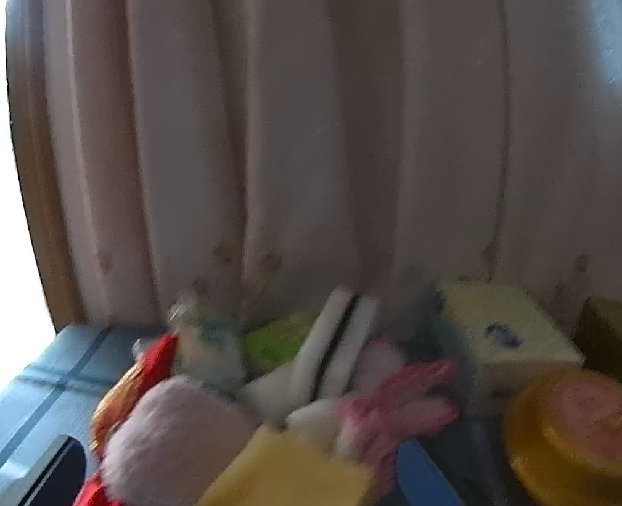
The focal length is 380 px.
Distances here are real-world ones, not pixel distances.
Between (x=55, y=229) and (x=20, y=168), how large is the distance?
0.308ft

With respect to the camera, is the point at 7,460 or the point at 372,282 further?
the point at 372,282

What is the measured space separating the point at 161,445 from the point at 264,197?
7.65 inches

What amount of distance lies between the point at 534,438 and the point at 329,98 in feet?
0.84

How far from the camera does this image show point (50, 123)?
32.9cm

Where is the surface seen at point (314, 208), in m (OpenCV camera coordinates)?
(0.003, -0.035, 0.298)

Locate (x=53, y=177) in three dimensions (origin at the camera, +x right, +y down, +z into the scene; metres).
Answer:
(-0.276, -0.099, 0.344)

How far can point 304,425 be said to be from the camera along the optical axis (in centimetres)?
16.9

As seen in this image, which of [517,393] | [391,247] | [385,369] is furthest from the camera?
[391,247]

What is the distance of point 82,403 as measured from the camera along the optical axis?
22.7 centimetres

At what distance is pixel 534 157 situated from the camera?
0.950 ft

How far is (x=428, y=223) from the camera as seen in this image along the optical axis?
1.025 feet

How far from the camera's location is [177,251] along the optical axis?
310 millimetres

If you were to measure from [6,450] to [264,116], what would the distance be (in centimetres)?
29.7

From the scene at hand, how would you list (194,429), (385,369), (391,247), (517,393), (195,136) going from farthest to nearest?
(391,247) → (195,136) → (517,393) → (385,369) → (194,429)

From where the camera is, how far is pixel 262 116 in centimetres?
25.5

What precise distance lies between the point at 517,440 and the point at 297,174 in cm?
22.9

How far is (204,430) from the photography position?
15.3cm

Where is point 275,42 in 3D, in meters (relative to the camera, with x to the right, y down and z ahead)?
(-0.017, -0.149, 0.237)

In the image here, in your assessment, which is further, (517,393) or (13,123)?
(13,123)

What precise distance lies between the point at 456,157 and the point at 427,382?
0.608 ft

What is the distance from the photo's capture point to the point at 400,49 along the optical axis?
0.858ft
